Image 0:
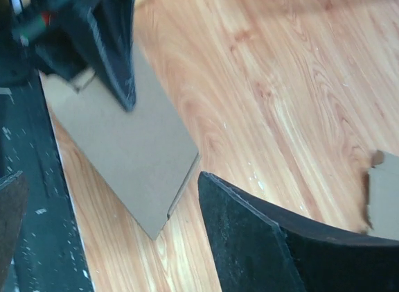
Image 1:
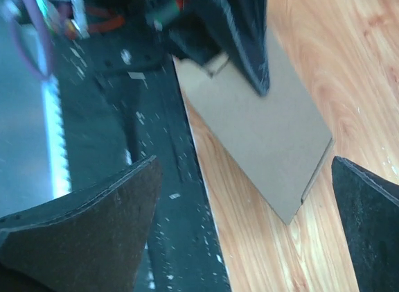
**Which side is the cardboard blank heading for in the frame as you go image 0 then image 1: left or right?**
Right.

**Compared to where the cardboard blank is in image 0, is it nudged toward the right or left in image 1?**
Right.

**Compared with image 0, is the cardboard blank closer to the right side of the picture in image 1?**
Yes.

